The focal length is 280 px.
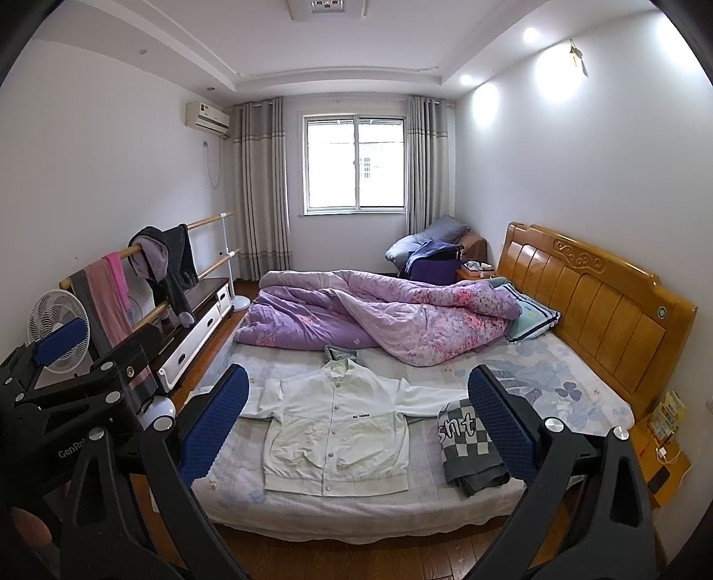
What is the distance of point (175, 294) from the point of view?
5.392 ft

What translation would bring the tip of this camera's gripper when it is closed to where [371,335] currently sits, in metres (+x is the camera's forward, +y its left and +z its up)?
(1.249, -0.066, -0.198)

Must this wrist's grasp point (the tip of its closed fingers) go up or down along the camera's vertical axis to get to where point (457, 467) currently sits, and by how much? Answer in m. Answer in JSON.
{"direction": "down", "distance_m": 0.493}

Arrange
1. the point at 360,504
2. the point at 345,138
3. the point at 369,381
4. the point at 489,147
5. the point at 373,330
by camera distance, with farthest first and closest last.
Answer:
the point at 345,138 → the point at 489,147 → the point at 373,330 → the point at 369,381 → the point at 360,504

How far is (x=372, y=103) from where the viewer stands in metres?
2.98

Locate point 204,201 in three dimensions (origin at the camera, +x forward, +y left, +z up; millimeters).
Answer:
(2736, 1826, 1040)

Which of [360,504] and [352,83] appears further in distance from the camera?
[352,83]

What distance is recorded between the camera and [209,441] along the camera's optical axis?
4.13 inches

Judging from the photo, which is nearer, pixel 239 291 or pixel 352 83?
pixel 352 83

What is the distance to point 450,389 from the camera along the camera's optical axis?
3.532 feet

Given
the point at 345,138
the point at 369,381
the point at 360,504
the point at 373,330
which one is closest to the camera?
the point at 360,504

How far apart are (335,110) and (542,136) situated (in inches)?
101.47

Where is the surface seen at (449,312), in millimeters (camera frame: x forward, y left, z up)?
(1418, -494, -123)

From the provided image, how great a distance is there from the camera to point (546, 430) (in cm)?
8.3

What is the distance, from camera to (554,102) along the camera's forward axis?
1.18 m

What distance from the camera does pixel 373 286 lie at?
1.80 meters

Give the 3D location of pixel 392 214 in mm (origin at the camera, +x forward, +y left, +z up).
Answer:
(3486, -449, 987)

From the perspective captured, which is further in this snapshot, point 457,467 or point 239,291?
point 239,291

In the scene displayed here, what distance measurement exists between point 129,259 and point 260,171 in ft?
7.62

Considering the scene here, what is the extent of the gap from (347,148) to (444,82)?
155.6 centimetres

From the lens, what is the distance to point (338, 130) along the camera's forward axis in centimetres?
317.4

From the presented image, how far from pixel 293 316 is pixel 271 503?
104.5cm

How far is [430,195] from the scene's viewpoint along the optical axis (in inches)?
134.02

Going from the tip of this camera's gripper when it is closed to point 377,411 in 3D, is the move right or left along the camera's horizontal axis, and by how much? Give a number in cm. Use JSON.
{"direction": "right", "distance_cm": 7.0}

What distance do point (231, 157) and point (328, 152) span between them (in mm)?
1331

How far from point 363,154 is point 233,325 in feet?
8.70

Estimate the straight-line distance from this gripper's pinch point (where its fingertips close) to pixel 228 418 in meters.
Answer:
0.09
